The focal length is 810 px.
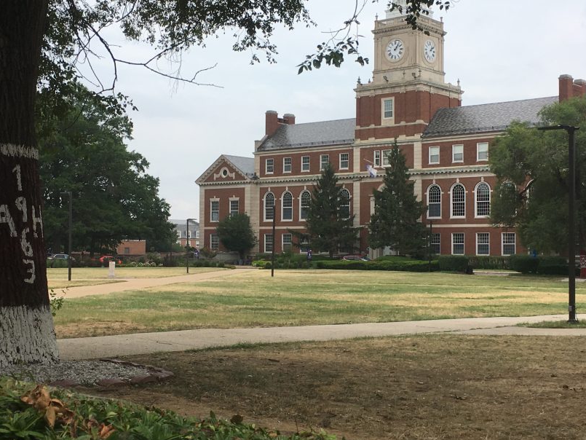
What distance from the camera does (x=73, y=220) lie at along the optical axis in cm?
7890

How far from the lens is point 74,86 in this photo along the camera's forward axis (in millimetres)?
12957

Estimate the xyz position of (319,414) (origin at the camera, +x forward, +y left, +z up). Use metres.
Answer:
(7.58, -0.24, -1.81)

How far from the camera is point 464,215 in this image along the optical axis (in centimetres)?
7996

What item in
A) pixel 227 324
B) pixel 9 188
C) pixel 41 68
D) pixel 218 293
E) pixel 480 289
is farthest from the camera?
pixel 480 289

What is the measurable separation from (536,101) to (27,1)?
2957 inches

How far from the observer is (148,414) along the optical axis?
4.67 meters

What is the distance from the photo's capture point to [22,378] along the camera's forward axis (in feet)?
26.6

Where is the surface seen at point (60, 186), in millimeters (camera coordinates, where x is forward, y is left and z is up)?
(77107, 22204, 3228)

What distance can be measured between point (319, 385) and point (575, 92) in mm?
73467

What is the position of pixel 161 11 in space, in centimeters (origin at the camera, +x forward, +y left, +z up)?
(1350, 220, 349)

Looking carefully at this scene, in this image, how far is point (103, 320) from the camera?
1777 centimetres

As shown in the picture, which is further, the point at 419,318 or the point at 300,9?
the point at 419,318

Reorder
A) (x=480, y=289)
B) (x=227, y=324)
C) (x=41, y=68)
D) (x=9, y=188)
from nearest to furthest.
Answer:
1. (x=9, y=188)
2. (x=41, y=68)
3. (x=227, y=324)
4. (x=480, y=289)

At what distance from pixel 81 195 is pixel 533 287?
2023 inches

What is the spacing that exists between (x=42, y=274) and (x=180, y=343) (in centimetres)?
443

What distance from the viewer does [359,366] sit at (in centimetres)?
1075

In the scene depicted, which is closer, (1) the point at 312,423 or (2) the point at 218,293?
(1) the point at 312,423

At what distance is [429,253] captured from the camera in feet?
237

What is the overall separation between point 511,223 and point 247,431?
56520 mm

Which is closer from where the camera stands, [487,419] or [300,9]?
[487,419]

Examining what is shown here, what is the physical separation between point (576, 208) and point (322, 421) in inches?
1951

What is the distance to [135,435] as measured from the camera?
13.4 feet
